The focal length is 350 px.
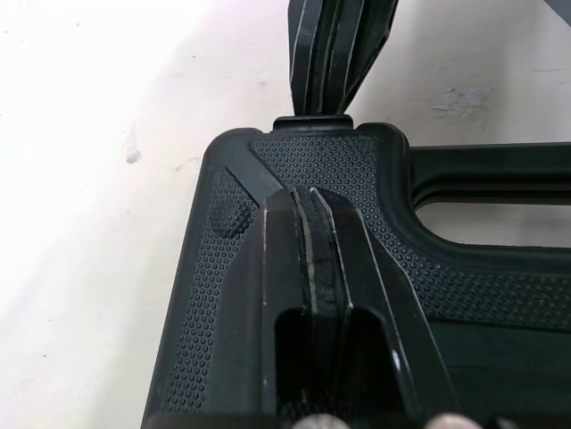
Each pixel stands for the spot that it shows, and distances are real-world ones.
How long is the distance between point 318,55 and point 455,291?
79mm

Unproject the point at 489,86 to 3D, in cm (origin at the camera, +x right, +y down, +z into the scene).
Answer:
(10.7, -6.7, 18.2)

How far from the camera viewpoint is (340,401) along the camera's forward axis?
0.196 ft

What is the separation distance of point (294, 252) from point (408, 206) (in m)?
0.047

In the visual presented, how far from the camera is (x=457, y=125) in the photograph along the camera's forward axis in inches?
6.91

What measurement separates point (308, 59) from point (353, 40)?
0.049 feet

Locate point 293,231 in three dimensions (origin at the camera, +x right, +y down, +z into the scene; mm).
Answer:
(1, 3, 68)

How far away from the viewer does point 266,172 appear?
0.108m

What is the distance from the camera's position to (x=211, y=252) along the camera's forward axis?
0.100m

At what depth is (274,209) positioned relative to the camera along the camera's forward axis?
0.074 metres

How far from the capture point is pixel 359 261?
63 mm

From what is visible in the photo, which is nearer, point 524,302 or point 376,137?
point 524,302

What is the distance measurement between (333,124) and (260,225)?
0.058 meters

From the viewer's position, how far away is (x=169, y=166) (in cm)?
21.2

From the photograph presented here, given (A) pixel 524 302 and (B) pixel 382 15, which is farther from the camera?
(B) pixel 382 15

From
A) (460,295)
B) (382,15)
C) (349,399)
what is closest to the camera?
(349,399)

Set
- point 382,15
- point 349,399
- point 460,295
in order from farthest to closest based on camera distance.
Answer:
point 382,15 > point 460,295 > point 349,399

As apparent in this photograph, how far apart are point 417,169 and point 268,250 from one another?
0.066m

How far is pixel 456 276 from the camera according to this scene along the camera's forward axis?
8.4 centimetres

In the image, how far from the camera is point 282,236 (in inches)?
2.62

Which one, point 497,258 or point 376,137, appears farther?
point 376,137

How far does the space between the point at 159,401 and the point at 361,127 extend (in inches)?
3.77

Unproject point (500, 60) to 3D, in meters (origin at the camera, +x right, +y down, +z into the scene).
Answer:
(0.116, -0.083, 0.187)
